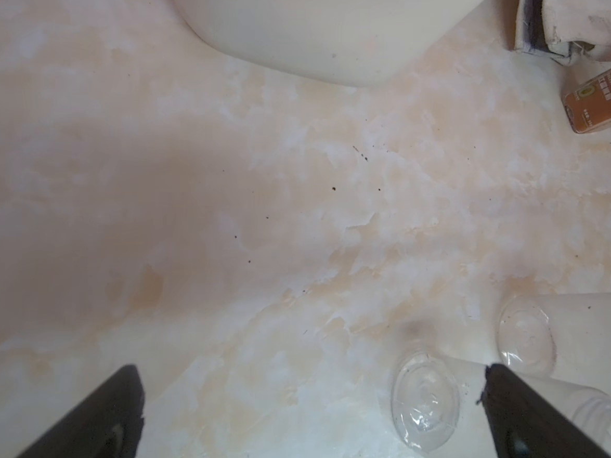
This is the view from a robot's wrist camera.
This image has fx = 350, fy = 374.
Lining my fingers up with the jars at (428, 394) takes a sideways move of 73 millimetres to the right.
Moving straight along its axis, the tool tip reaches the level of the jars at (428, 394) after 80 millimetres.
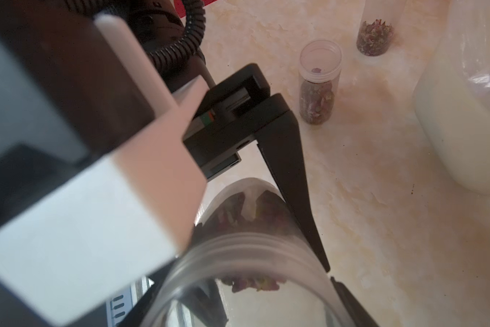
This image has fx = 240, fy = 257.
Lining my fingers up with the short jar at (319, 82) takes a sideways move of 93 millimetres to the right.
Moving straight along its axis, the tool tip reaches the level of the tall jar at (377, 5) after 349 millimetres.
